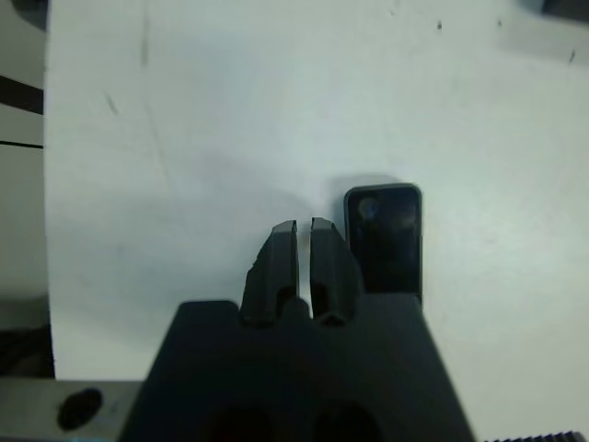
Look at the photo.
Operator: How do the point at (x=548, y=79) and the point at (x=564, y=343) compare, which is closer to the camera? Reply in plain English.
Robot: Weighing the point at (x=548, y=79) against the point at (x=564, y=343) for camera distance, the nearer is the point at (x=548, y=79).
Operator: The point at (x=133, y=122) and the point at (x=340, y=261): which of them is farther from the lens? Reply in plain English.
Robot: Of the point at (x=133, y=122) and the point at (x=340, y=261), the more distant from the viewpoint is the point at (x=133, y=122).
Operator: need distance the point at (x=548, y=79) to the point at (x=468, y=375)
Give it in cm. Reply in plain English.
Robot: distance from the point at (x=548, y=79) to the point at (x=468, y=375) is roughly 12.5 cm
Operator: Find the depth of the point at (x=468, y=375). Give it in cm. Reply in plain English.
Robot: Relative to the camera, the point at (x=468, y=375) sits at a depth of 12.6 cm.
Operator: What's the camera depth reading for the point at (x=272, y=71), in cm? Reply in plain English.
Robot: Seen from the camera, the point at (x=272, y=71) lies at a depth of 10.9 cm.
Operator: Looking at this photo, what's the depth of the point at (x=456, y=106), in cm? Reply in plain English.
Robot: From where the picture was taken, the point at (x=456, y=106) is about 10.1 cm away.
